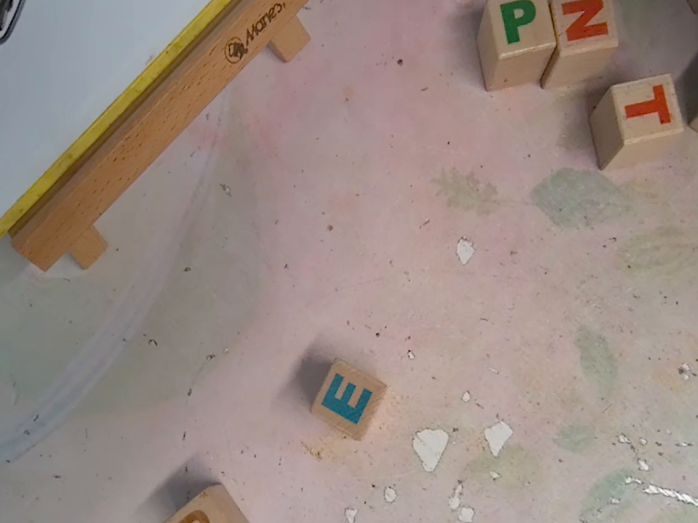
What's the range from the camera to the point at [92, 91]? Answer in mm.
Roughly 275 mm from the viewpoint.
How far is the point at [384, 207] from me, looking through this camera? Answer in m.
Around 0.321 m.
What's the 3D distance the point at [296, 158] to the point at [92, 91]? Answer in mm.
Roughly 105 mm in a straight line.
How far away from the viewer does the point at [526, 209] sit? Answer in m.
Estimated at 0.317 m.
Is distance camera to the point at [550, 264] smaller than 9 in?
No
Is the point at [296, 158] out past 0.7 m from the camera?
No
